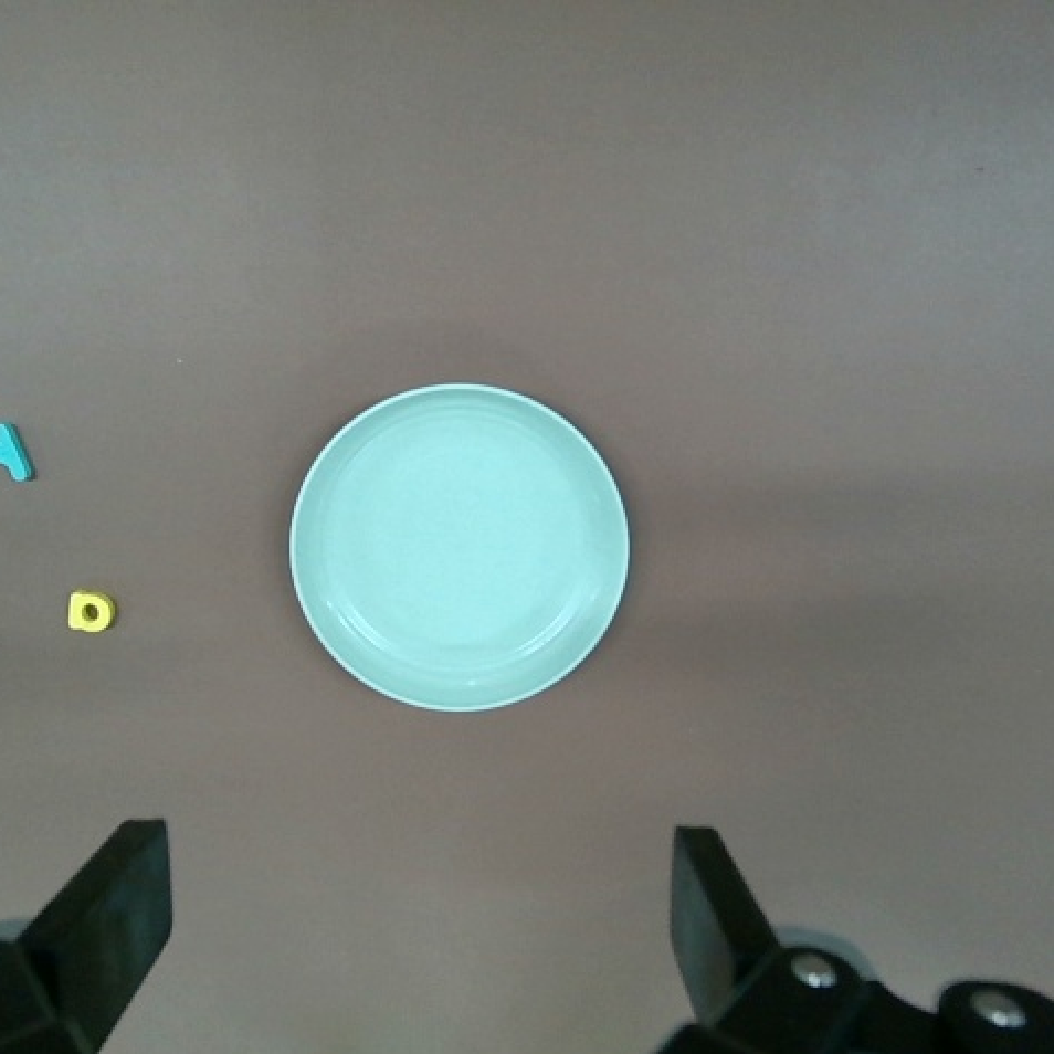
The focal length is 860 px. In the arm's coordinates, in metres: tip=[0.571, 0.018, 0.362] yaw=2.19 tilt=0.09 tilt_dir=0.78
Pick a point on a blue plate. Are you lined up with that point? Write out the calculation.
Blue plate: pixel (458, 546)
Where the gripper would land: (451, 509)
Gap right in the picture ≈ 0.003 m
Gap up in the picture ≈ -0.023 m
Picture right, in the arm's axes = (cos(yaw), sin(yaw)) = (cos(2.19), sin(2.19)) = (-0.580, 0.814)
Picture up, in the arm's axes = (-sin(yaw), cos(yaw)) = (-0.814, -0.580)
Move = gap right * picture right + gap up * picture up = 0.003 * (-0.580, 0.814) + (-0.023) * (-0.814, -0.580) = (0.017, 0.016) m
Target = tip + move = (0.571, 0.018) + (0.017, 0.016) = (0.588, 0.034) m
Distance to move = sqrt(0.017^2 + 0.016^2) = 0.023 m
Lined up (within 0.02 m)? 0.023 >= 0.02, so no
